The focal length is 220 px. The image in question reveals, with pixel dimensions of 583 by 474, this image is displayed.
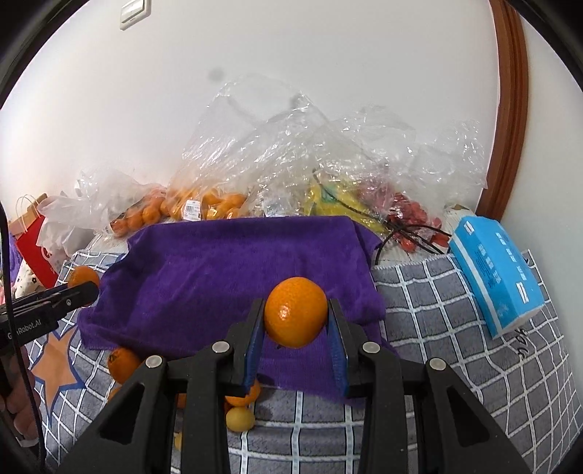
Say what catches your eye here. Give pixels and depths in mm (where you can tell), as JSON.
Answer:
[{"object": "blue tissue pack", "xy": [495, 276]}, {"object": "small yellow fruit", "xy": [240, 419], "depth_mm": 138}, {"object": "red paper bag", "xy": [32, 245]}]

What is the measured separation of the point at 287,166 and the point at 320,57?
213 mm

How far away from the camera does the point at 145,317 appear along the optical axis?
0.754ft

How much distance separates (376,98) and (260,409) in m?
0.48

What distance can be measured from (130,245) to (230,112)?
9.97 inches

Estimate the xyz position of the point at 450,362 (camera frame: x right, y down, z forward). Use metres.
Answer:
(0.159, 0.117, 0.167)

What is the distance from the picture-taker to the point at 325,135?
0.931ft

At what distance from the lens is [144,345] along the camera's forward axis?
169mm

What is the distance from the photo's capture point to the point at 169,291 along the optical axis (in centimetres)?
26.2

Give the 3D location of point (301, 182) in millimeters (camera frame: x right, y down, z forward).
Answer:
(8, -101, 337)

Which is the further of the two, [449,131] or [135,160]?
[135,160]

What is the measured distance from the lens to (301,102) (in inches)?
13.19

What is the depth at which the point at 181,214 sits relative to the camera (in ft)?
1.29

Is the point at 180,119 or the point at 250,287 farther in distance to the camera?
the point at 180,119

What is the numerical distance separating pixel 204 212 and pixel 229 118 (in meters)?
0.16

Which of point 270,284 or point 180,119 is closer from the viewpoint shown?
point 270,284

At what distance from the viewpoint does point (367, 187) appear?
304 millimetres

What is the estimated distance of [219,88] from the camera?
0.32 m
